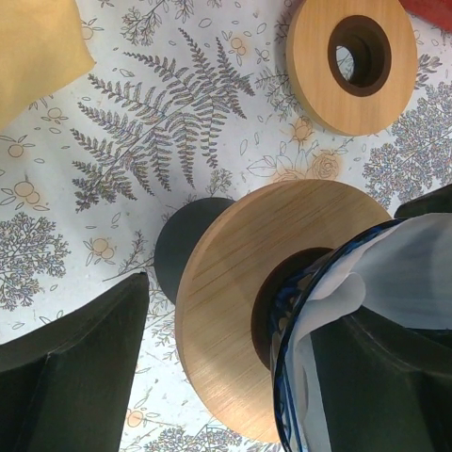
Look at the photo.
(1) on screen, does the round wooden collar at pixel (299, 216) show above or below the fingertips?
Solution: above
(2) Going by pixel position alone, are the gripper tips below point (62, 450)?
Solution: no
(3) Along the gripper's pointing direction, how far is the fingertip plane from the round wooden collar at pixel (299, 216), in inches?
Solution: 1.3in
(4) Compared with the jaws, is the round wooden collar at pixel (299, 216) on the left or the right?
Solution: right
